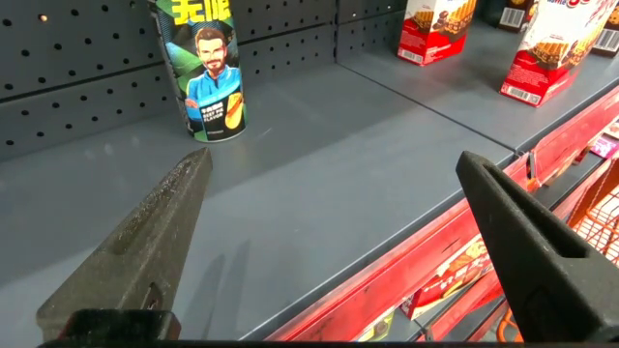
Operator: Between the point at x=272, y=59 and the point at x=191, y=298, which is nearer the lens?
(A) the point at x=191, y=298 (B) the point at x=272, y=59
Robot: (A)
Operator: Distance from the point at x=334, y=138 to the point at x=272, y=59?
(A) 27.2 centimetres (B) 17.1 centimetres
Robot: (B)
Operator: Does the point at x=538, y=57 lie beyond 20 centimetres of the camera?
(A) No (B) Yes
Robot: (B)
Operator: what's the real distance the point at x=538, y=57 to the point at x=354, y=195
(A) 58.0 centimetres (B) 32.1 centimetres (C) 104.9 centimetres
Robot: (B)
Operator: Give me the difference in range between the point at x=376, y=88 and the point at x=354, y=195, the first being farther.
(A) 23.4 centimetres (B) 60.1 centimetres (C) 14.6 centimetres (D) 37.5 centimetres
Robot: (C)
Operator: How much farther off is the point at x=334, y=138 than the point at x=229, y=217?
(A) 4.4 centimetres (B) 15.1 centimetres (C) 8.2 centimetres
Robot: (C)
